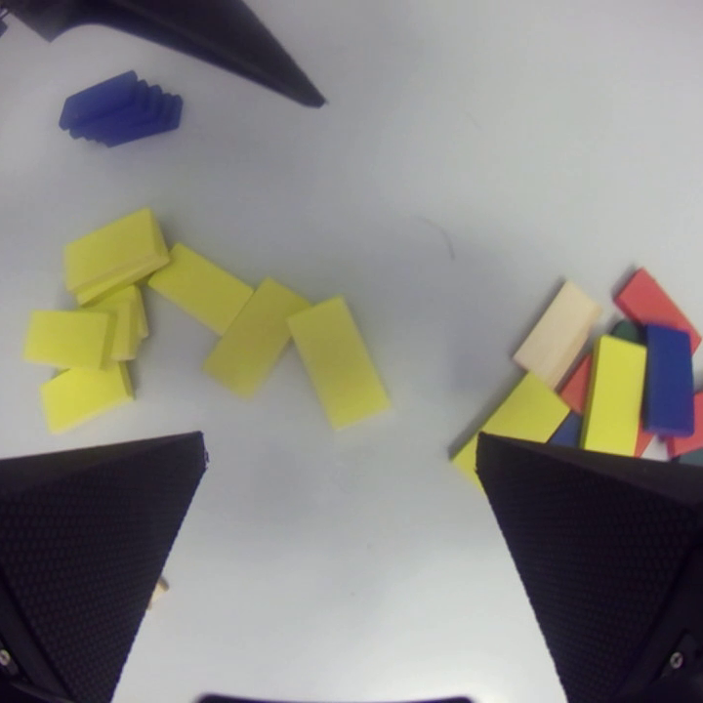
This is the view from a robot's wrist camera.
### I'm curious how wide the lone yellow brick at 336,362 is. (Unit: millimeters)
Probably around 21 millimeters.

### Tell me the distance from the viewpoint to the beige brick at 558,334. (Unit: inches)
Around 5.9 inches.

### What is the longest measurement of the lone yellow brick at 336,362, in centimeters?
Around 4.2 centimeters long.

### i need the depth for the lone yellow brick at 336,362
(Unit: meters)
About 0.150 meters from the camera.

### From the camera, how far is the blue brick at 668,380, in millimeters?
129 millimeters.

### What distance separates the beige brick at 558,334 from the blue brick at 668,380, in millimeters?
roughly 46 millimeters

